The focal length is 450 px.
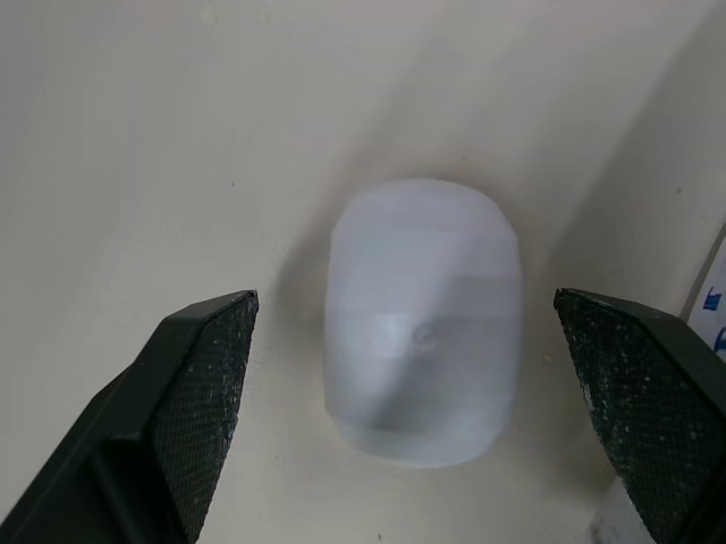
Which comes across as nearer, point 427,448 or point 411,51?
point 427,448

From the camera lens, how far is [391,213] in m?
0.097

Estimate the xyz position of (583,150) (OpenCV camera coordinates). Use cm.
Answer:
(5.5, -3.2, 11.2)

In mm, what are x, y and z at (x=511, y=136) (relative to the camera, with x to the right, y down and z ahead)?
(37, -35, 113)

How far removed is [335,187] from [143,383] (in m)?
0.070

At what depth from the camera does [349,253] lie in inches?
3.82

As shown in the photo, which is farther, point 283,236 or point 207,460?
point 283,236

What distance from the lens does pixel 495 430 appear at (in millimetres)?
89

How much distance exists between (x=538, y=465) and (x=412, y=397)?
0.113 ft

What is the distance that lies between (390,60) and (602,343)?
0.088 metres

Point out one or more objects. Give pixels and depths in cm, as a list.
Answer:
- translucent white lid (422, 334): 8.6 cm

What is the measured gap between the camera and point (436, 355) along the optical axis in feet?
0.283

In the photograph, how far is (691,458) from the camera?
0.061 meters

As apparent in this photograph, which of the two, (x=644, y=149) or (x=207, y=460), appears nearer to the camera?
(x=207, y=460)

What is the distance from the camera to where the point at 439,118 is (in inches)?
4.54

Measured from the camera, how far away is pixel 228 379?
8.1 cm

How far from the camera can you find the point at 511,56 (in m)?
0.116

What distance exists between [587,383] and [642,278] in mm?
40
